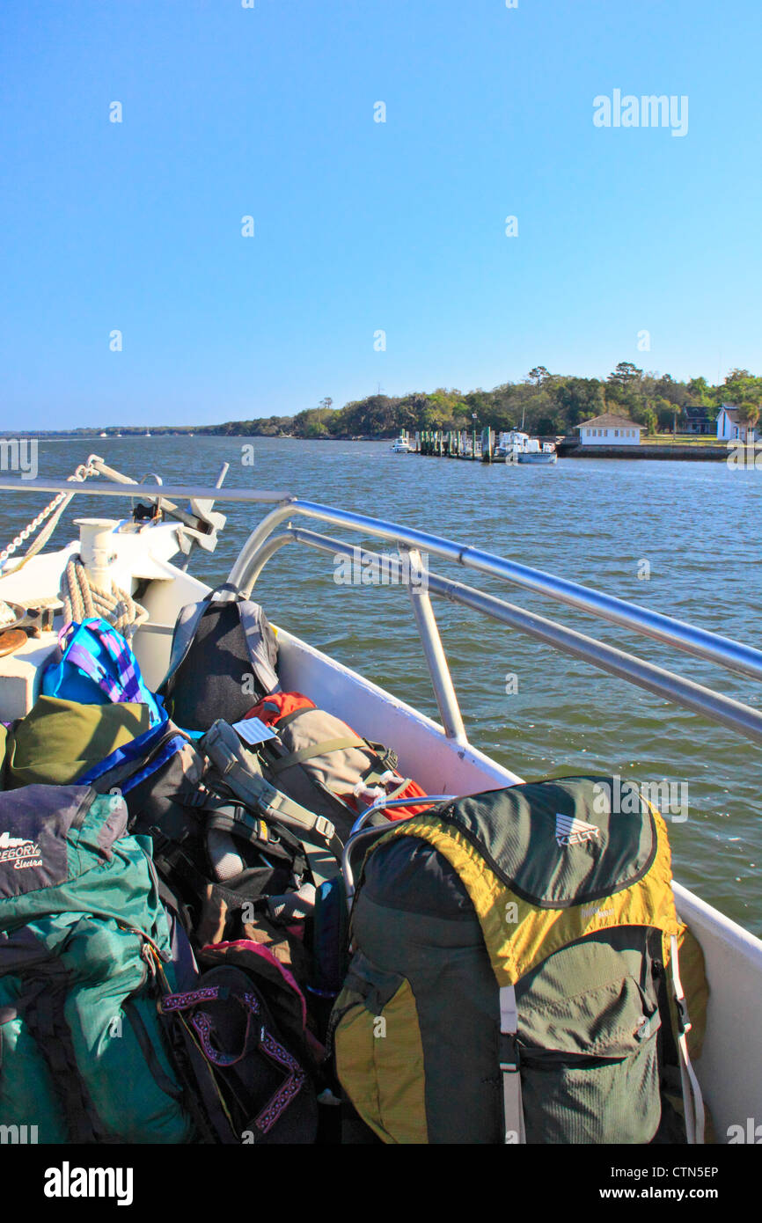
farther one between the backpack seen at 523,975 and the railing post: The railing post
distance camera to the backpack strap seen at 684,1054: 121 centimetres
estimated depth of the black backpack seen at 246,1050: 124 centimetres
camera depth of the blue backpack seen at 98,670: 237 centimetres
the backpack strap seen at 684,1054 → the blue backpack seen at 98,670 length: 169 centimetres
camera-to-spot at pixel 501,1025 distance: 111 centimetres
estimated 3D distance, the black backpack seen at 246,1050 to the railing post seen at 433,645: 86 centimetres
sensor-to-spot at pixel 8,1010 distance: 118 centimetres
